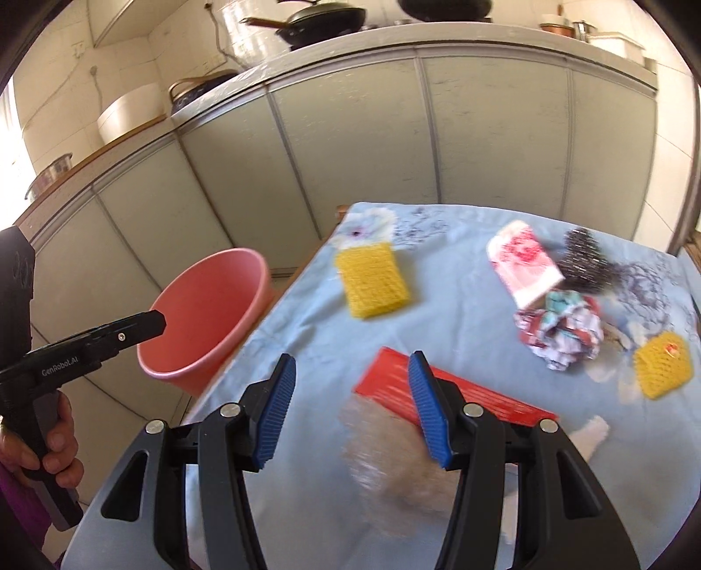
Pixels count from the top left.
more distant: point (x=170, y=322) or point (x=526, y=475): Point (x=170, y=322)
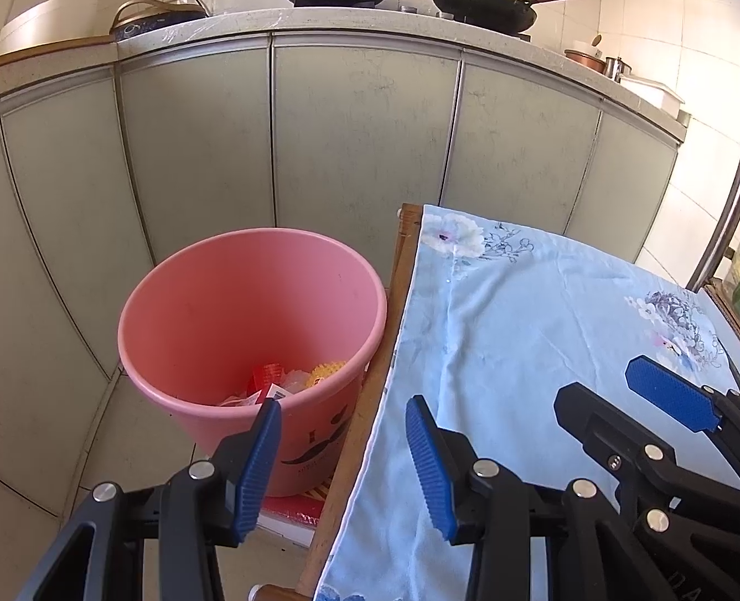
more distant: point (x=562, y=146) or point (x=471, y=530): Point (x=562, y=146)
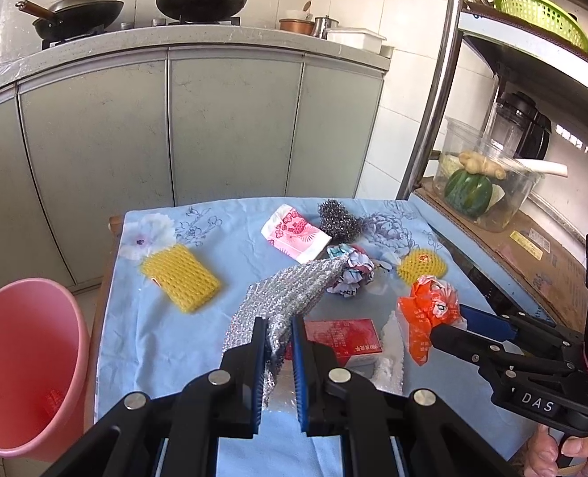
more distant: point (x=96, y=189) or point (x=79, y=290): Point (x=79, y=290)
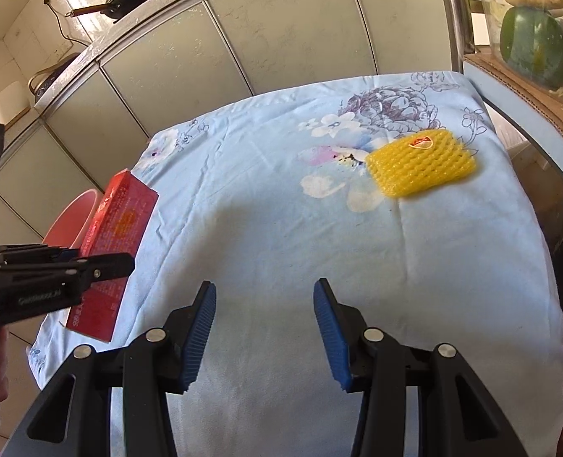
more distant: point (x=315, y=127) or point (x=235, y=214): Point (x=315, y=127)
